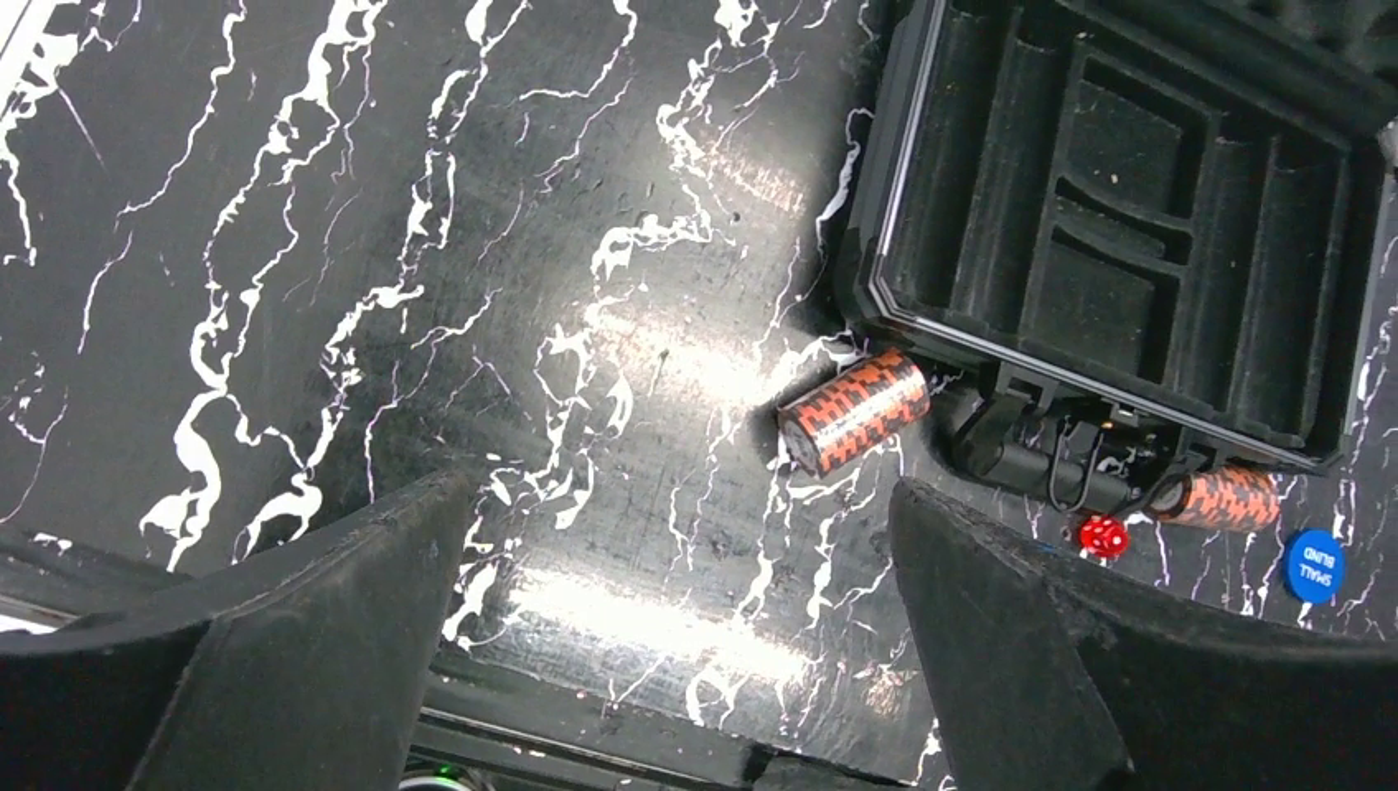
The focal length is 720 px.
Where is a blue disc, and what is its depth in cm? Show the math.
Position in the image: (1313, 547)
Opposite edges: (1314, 529), (1314, 603)
Apparent size = 603 - 529 = 74 px
Physical size ≈ 4.9 cm
Distance = focal length * physical size / apparent size = 720 * 4.9 / 74 = 47.7 cm
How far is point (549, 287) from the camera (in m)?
0.340
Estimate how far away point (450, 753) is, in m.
0.327
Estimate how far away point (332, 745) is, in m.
0.093
